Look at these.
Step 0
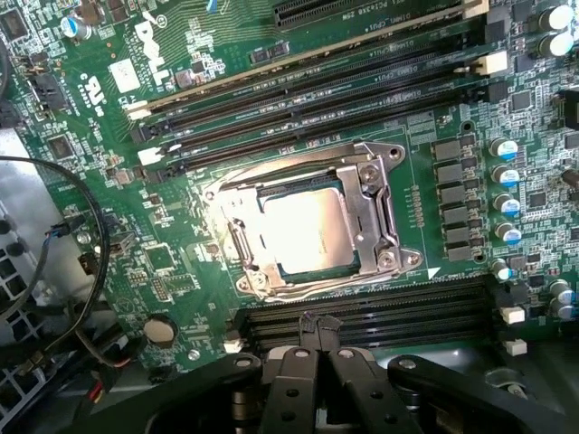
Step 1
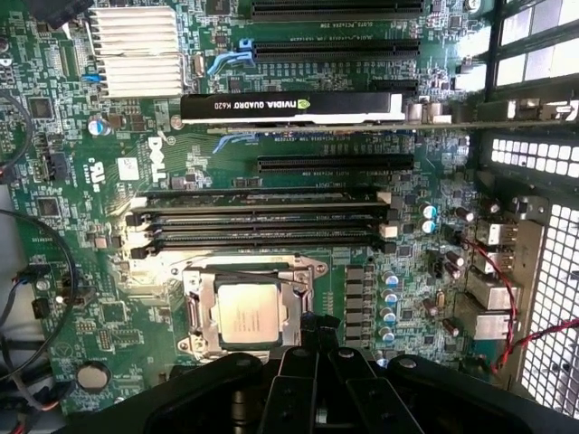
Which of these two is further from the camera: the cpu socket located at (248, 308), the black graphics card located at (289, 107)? the cpu socket
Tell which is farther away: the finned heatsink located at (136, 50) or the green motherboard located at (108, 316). the green motherboard
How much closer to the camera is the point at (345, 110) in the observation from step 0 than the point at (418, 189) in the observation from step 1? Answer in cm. 5.9 centimeters
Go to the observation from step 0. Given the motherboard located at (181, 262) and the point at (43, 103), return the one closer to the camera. the point at (43, 103)
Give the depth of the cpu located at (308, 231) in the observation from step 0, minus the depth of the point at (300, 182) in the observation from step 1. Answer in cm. -3.8 centimeters
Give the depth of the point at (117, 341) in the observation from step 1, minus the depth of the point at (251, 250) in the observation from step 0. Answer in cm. 5.5 centimeters
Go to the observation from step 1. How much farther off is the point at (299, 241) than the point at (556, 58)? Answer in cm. 6.6 centimeters
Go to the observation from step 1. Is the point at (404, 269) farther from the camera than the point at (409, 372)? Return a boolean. true
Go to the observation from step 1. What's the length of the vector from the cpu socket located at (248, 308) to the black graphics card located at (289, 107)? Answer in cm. 13.8 centimeters
